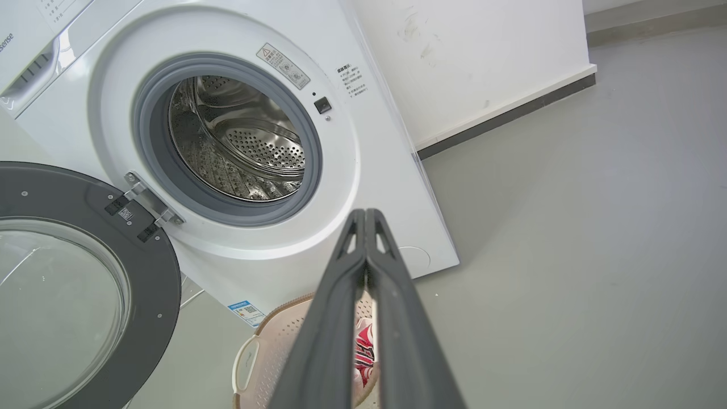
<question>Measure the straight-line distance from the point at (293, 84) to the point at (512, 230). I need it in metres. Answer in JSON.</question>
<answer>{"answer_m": 0.607}</answer>
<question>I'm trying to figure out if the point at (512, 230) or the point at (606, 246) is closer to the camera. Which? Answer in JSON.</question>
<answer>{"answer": "point at (606, 246)"}</answer>
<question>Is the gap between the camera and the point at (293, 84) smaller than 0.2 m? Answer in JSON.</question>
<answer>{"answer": false}</answer>
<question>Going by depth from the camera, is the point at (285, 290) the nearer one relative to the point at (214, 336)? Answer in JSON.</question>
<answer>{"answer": true}</answer>
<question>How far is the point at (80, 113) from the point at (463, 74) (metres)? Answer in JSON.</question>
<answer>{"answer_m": 1.028}</answer>
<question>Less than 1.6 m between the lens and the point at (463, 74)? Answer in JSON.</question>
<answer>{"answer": true}</answer>
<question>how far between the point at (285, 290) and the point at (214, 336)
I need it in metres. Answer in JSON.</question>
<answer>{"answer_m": 0.447}</answer>
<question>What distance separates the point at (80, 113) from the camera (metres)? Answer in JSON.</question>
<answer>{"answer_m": 0.455}</answer>
